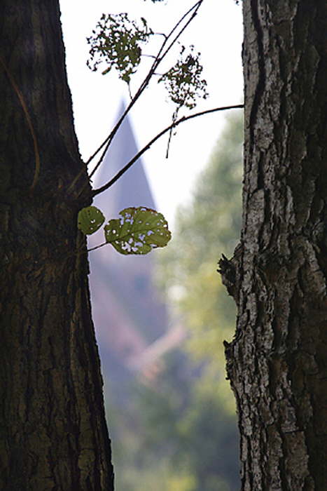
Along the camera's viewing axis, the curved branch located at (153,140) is 1127 mm out.
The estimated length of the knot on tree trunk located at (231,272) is 84 mm.
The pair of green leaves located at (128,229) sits 1064 mm from the camera.
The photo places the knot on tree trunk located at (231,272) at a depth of 1173 mm.
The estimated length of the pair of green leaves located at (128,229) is 116 mm.
